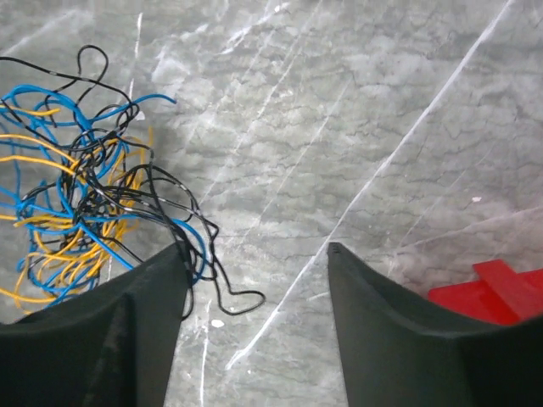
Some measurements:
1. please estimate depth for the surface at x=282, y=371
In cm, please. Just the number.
23.6
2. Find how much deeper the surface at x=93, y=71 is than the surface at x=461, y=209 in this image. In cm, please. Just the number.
4.0
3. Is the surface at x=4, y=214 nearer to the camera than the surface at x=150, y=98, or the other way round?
surface at x=150, y=98
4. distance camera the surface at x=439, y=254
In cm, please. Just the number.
20.2
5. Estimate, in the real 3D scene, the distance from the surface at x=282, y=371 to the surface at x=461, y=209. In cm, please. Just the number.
14.7
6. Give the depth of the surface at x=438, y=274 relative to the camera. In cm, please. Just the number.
20.3
